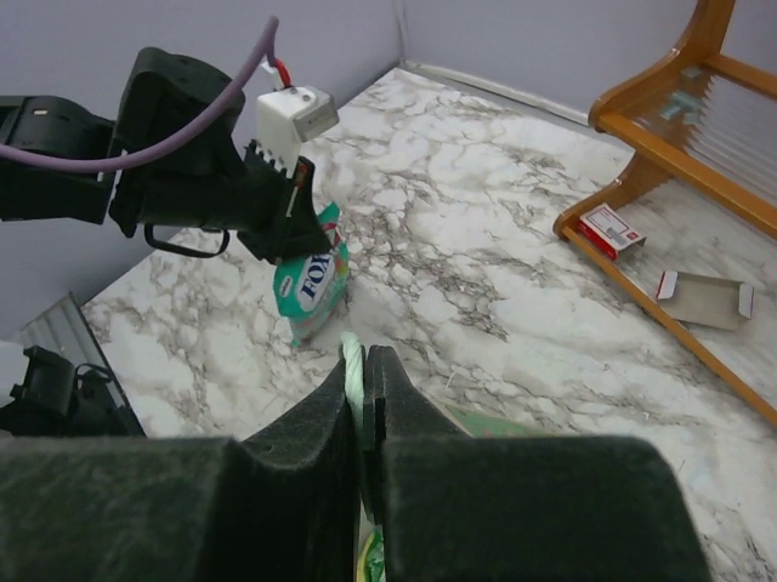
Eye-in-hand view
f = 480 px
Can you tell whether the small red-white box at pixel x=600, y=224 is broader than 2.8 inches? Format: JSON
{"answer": false}
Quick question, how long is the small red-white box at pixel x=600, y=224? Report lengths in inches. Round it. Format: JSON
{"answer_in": 3}
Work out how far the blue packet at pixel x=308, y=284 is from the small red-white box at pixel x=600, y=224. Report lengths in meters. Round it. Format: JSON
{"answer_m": 0.34}
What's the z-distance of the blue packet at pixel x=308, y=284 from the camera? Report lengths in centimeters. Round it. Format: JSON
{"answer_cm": 50}
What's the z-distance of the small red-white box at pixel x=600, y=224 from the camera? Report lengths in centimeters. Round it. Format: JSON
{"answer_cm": 55}
